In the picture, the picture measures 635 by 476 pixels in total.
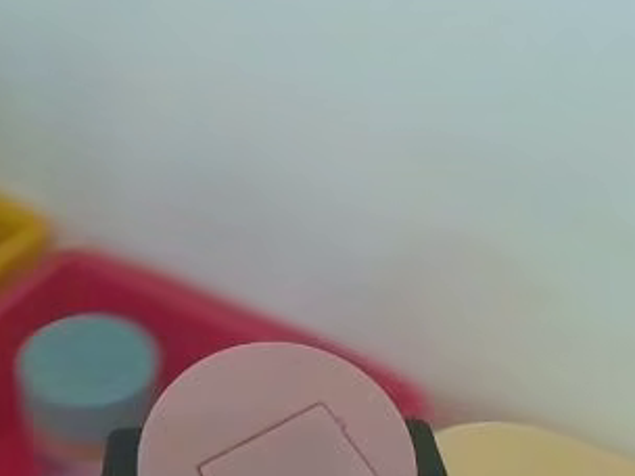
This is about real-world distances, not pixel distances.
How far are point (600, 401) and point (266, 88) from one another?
0.553 feet

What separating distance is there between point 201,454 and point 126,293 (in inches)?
8.29

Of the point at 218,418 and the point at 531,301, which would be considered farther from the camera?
the point at 531,301

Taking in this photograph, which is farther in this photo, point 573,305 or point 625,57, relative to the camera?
point 573,305

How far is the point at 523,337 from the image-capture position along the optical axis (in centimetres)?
31.2

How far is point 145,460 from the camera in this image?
0.492 feet

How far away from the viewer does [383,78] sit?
0.946 ft

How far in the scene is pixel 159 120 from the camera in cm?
33.5

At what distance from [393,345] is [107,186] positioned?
14.3 centimetres

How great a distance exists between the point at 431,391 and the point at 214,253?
0.108 m

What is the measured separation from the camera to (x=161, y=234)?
1.190 feet

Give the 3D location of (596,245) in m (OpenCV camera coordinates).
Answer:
(0.092, 0.003, 0.284)

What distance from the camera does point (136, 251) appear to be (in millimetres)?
374

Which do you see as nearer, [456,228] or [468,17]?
[468,17]

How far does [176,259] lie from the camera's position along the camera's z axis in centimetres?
36.6

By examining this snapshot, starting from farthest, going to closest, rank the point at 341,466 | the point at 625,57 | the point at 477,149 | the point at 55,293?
the point at 55,293 > the point at 477,149 > the point at 625,57 > the point at 341,466

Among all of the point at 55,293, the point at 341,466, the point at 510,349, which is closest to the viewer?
the point at 341,466

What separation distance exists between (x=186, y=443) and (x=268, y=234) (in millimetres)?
190

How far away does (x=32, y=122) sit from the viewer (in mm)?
364

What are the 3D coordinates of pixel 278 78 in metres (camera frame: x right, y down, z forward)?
(-0.015, -0.058, 0.304)

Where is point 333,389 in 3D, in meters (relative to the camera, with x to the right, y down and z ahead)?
(0.003, 0.030, 0.162)

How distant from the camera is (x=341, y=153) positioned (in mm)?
308

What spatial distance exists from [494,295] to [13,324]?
193 mm
